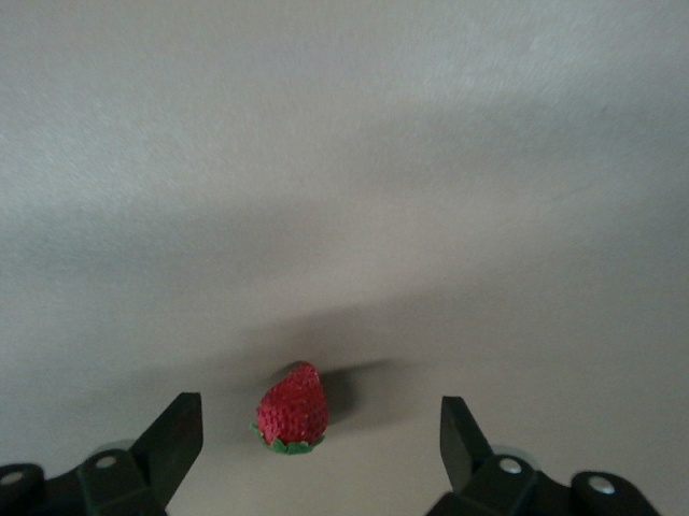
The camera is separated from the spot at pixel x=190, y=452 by 0.140 m.
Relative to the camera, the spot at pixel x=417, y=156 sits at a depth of 0.167 m.
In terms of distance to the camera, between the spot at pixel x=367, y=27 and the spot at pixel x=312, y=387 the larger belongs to the spot at pixel x=312, y=387.
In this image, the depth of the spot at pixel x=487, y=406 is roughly 0.197 m.
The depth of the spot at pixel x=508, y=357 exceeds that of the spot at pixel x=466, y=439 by 0.070 m.
